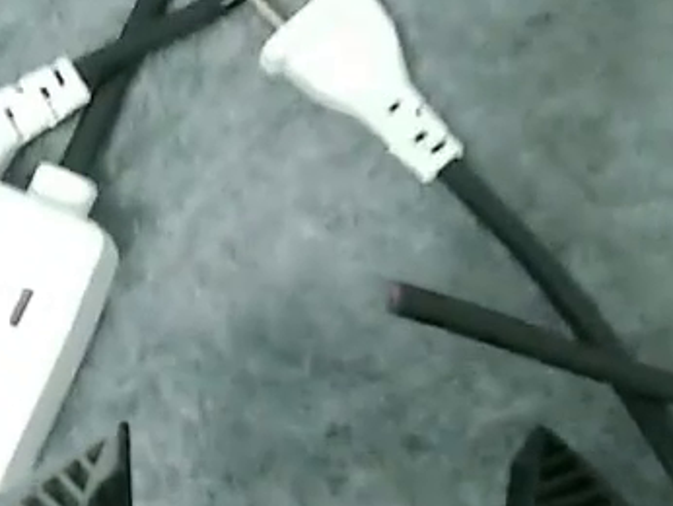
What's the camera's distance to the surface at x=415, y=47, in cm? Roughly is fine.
17
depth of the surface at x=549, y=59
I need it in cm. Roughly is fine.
17
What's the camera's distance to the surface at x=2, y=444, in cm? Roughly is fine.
14
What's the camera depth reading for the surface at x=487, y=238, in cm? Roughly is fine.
17
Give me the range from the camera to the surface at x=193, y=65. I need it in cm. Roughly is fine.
17
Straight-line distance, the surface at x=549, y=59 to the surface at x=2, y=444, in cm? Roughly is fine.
12
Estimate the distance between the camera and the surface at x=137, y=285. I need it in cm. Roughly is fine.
16
